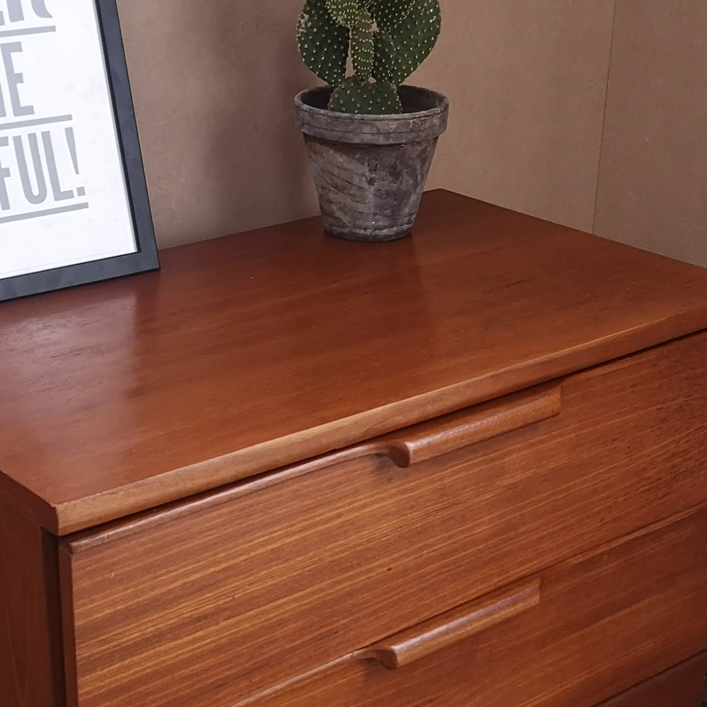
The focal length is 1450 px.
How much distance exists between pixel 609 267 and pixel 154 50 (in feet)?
1.68

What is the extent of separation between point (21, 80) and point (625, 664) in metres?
0.84

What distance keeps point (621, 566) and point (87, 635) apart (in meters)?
0.63

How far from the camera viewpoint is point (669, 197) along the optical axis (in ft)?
6.37

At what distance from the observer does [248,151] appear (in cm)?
162

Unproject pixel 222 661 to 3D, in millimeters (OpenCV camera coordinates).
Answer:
(-100, 236, 1100)

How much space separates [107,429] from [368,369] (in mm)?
238

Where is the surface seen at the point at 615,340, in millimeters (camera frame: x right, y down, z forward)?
(233, -11, 1302)

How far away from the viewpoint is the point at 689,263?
72.9 inches

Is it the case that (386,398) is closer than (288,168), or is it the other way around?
(386,398)

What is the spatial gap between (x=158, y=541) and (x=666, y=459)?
1.99 ft

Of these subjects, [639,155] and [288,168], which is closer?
[288,168]

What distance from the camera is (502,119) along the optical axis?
6.13 feet

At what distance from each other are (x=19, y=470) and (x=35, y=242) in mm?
420

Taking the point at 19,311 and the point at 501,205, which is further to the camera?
the point at 501,205

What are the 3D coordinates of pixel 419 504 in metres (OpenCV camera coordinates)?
(0.05, 0.13, 1.20)

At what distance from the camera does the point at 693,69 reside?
6.14 ft

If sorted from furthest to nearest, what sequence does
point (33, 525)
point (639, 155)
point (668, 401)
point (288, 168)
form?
point (639, 155)
point (288, 168)
point (668, 401)
point (33, 525)

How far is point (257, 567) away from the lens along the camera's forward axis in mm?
1096

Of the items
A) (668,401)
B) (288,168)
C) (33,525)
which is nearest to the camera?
(33,525)

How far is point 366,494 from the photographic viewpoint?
1.15 metres

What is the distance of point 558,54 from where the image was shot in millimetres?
1898

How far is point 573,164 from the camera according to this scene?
1985mm
